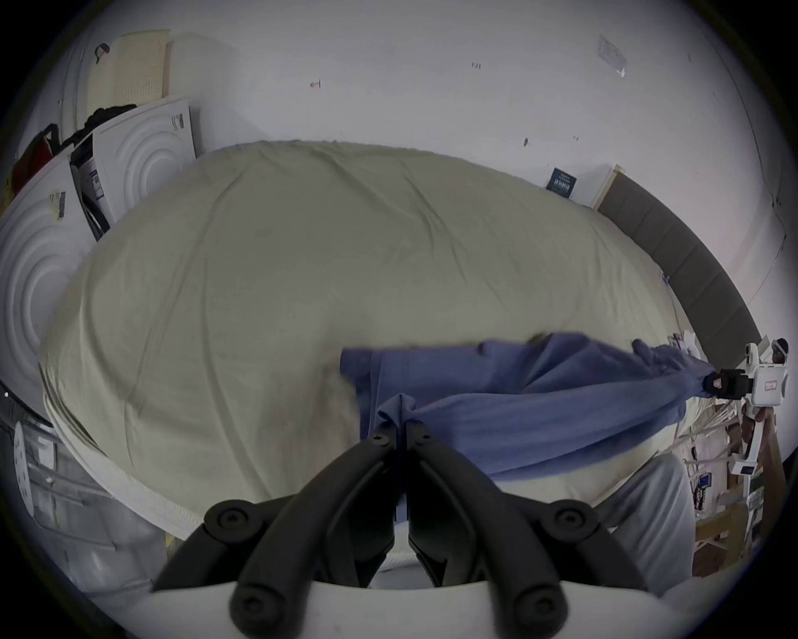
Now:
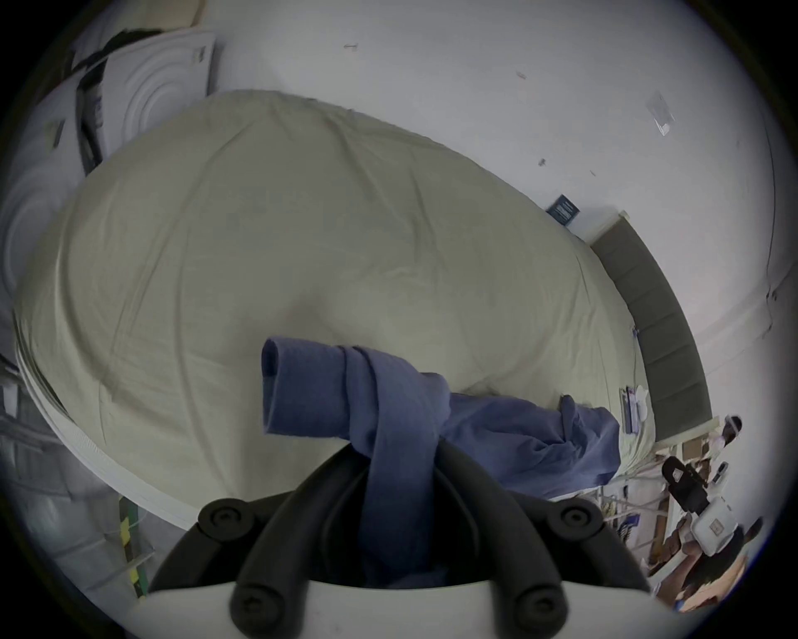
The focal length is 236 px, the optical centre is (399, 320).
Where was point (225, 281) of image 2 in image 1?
[249, 290]
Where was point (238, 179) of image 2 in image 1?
[247, 211]
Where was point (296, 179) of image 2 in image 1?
[301, 201]
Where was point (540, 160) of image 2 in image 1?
[524, 141]
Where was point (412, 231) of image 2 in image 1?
[421, 222]
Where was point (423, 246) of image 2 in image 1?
[436, 232]
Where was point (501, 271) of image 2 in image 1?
[517, 241]
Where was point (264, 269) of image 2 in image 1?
[286, 274]
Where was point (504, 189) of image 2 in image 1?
[499, 177]
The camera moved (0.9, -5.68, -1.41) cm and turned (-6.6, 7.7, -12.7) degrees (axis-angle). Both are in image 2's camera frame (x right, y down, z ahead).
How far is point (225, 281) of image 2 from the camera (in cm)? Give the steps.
Same point in image 1: (249, 290)
Lens distortion: too large to triangulate
Depth ≈ 22.3 cm
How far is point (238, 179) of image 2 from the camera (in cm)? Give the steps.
Same point in image 1: (247, 211)
Lens distortion: too large to triangulate
Depth ≈ 29.0 cm
